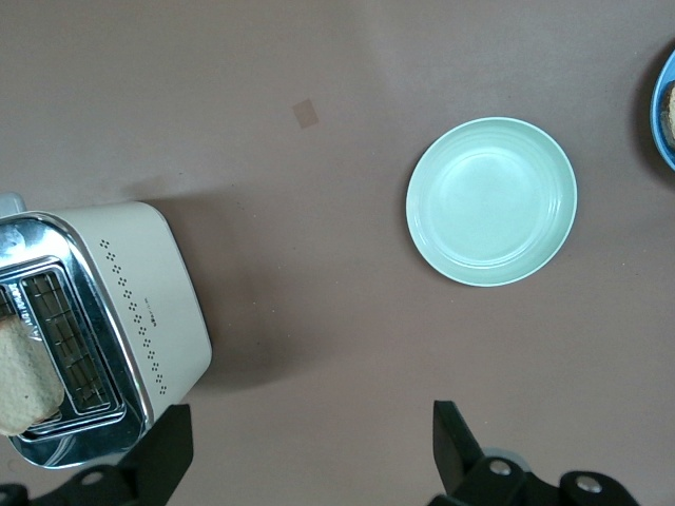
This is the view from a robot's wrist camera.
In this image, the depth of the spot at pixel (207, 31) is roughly 487 mm.
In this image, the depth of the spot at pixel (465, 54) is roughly 474 mm.
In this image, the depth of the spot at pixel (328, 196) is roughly 515 mm.
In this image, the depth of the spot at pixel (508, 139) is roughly 480 mm.
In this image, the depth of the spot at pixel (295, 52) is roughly 485 mm.
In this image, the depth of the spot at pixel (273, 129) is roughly 504 mm.
